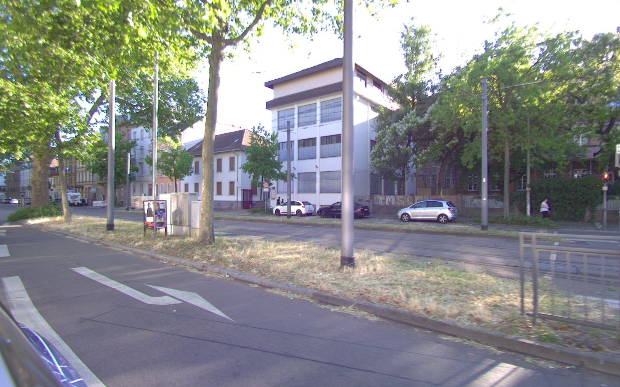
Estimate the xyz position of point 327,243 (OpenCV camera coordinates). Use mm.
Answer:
(816, 1794, 11573)

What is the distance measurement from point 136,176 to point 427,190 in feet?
172

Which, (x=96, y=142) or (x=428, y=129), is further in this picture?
(x=428, y=129)

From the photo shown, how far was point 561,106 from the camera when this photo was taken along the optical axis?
1880 centimetres

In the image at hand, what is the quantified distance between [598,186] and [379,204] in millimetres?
15469

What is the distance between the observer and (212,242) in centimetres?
829

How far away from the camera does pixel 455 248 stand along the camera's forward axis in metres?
10.2

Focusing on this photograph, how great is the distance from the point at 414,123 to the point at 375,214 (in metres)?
9.07

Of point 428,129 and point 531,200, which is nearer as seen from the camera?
point 531,200

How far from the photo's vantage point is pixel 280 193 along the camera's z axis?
38.3 m

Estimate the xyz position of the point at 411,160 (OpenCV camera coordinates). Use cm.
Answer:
(866, -253, 2628)

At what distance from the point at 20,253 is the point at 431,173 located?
45.2 m

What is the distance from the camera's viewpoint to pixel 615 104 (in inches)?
672

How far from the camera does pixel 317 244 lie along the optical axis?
10.9m

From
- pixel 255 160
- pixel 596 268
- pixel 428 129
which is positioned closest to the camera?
pixel 596 268

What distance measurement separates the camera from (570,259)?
8.28m

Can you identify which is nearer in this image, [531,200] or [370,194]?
[531,200]

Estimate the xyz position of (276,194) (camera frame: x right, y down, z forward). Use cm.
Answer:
(-343, 29, 3866)

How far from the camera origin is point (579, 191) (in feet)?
68.9

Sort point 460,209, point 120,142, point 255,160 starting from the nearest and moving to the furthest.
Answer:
point 460,209, point 255,160, point 120,142

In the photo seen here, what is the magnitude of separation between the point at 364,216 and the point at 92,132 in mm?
18740

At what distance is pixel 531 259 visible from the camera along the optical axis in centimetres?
820

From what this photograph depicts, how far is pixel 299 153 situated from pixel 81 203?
178 ft
